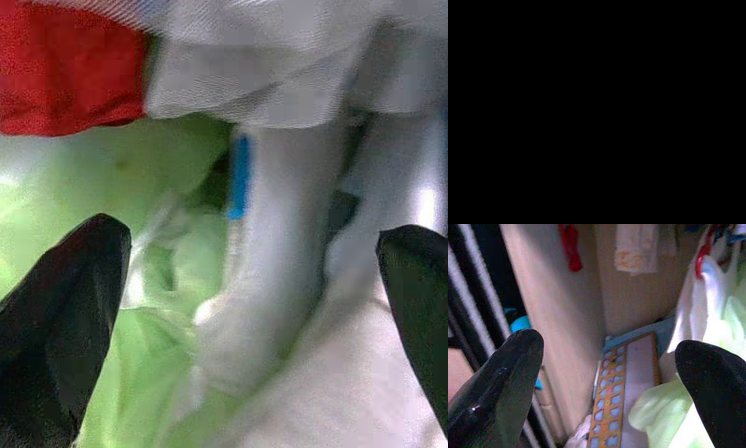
Operator: Checking: how far is the patterned board at (625, 400) from my camera right now, in inches? Use a full sentence.
Robot: The range from the camera to the patterned board at (625, 400) is 22.9 inches.
Operator: Give the depth of the surface at (569, 300) relative to the camera. Report lengths in inches. Use a full sentence.
Robot: From where the picture was taken, the surface at (569, 300) is about 20.0 inches away.
Operator: In terms of distance from the camera, does the surface at (740, 417) exceed the surface at (693, 273)? (yes/no)
Robot: No.
Operator: Compared with the surface at (710, 350), is the surface at (532, 288) closer to the camera? (yes/no)
Robot: No.
Operator: Which is closest to the camera between the surface at (709, 429) and the surface at (635, 270)? Use a full sentence.
Robot: From the camera's viewpoint, the closer of the surface at (709, 429) and the surface at (635, 270) is the surface at (709, 429).
